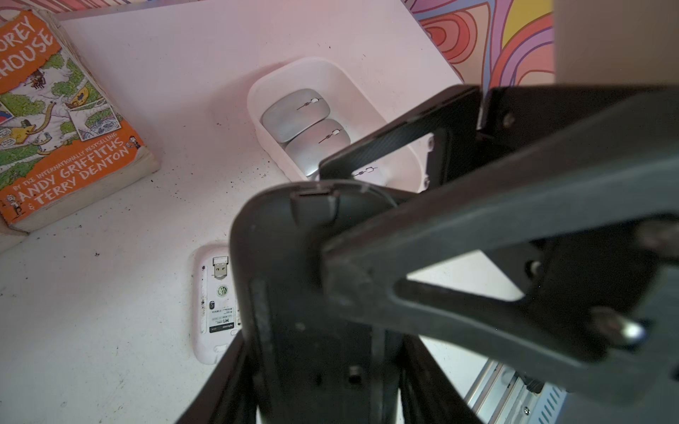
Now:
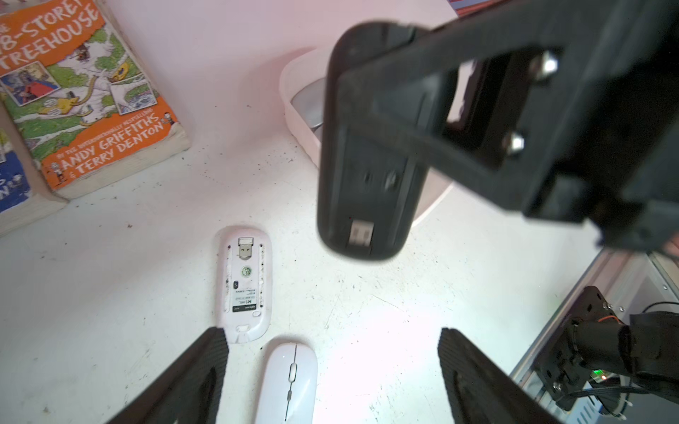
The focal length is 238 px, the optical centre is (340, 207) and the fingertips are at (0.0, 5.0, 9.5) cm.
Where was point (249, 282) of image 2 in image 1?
[226, 301]
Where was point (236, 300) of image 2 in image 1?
[213, 320]
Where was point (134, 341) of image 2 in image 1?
[106, 373]
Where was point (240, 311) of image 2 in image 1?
[218, 330]
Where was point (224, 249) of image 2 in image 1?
[198, 270]
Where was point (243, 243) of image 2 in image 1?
[218, 262]
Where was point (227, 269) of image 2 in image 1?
[202, 289]
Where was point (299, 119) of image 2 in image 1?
[269, 136]
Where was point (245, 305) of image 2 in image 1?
[222, 324]
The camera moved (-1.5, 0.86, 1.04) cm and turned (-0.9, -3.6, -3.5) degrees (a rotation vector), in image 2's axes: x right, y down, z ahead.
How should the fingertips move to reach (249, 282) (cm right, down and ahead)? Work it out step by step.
Match in image 1: (226, 301)
Lens distortion: small, but non-square pixels can throw off triangulation
Depth ~ 25.6 cm
Right of the camera ~ -9.8 cm
Down from the camera ~ 7.5 cm
Offset = (right, down, depth) - fingertips = (-9.8, 7.5, 25.6) - (0.0, 5.0, 9.5) = (-9.8, 2.5, 16.1) cm
If I closed now, would that point be between the fingertips? no
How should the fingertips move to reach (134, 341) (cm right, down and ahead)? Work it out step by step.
Match in image 1: (106, 373)
Lens distortion: small
Corrected for the turn = (106, 373) rotated by (0.9, 3.6, 3.5) degrees = (127, 345)
Shift in x = 127 - 134 = -7 px, too small to triangulate
Depth ~ 23.5 cm
Right of the camera ~ -20.4 cm
Down from the camera ~ 12.4 cm
Offset = (right, down, depth) - fingertips = (-20.4, 12.4, 23.5) - (0.0, 5.0, 9.5) = (-20.4, 7.4, 14.0) cm
If I closed now, would that point be between the fingertips? no
